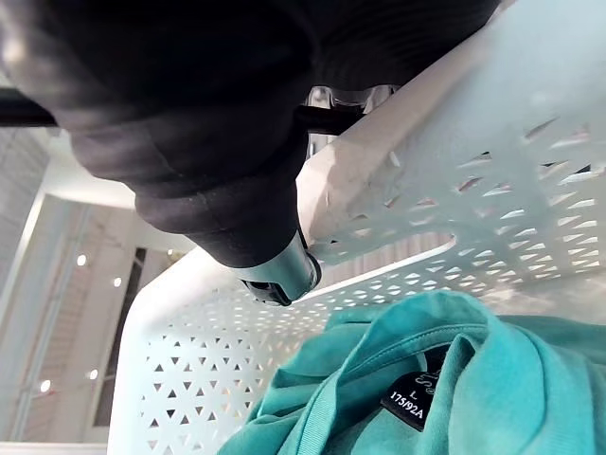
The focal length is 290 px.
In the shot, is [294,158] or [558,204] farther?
[558,204]

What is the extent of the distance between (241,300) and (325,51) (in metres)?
0.135

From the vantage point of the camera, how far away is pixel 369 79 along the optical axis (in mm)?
80

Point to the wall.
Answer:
(80,313)

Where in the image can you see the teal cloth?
[445, 388]

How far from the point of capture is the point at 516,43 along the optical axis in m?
0.056

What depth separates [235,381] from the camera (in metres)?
0.218

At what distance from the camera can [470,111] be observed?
0.067 meters

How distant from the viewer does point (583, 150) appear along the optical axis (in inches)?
2.98

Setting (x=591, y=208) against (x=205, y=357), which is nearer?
(x=591, y=208)

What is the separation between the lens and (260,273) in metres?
0.083

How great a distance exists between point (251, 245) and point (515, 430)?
7.3cm

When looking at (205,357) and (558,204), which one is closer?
(558,204)

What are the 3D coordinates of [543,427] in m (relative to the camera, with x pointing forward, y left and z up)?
(0.061, -0.054, -0.041)

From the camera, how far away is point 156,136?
4.5cm

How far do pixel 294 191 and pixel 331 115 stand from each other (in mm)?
37

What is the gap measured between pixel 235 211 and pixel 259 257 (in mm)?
19

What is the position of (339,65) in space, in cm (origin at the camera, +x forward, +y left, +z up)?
(7.4, -1.1, 4.5)

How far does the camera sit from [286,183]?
6.2cm
